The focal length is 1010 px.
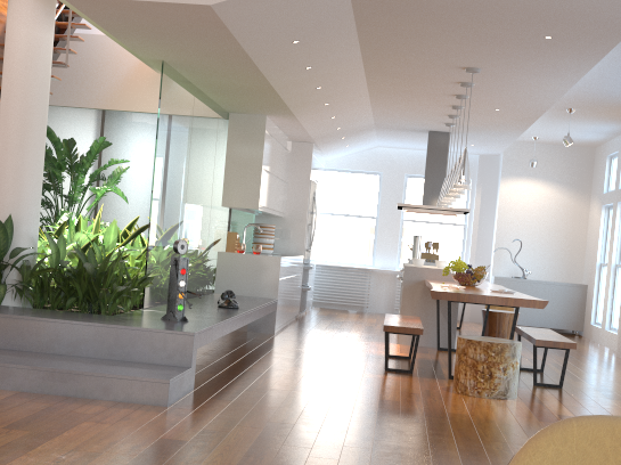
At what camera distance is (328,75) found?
8.72 m

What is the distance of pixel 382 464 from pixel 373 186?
11.2m

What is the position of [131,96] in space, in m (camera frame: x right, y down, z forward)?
(-1.99, -1.51, 11.29)

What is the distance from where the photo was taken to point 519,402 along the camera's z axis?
23.1 ft

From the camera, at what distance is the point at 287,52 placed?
24.4ft

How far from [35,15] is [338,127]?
556 centimetres

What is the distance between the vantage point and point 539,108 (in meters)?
10.3

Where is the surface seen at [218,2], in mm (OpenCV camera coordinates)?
(-519, -1287, 5729)

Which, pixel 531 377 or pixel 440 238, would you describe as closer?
pixel 531 377

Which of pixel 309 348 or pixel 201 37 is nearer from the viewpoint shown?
pixel 201 37

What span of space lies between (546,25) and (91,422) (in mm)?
3865

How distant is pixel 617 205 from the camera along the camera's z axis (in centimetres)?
1290

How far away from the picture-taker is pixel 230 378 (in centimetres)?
695

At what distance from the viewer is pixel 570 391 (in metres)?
7.92

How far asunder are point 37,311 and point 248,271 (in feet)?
13.2

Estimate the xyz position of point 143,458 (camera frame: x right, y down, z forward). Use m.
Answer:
(-0.72, 0.97, 4.29)

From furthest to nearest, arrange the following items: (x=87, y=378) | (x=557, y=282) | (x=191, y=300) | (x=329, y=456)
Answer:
(x=557, y=282) > (x=191, y=300) > (x=87, y=378) > (x=329, y=456)

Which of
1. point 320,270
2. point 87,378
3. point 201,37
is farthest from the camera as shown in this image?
point 320,270

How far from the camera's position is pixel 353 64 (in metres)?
8.51

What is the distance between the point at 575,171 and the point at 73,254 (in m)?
9.38

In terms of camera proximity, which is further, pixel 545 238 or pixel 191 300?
pixel 545 238

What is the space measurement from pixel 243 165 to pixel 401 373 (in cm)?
338

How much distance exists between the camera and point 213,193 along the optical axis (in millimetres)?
10149
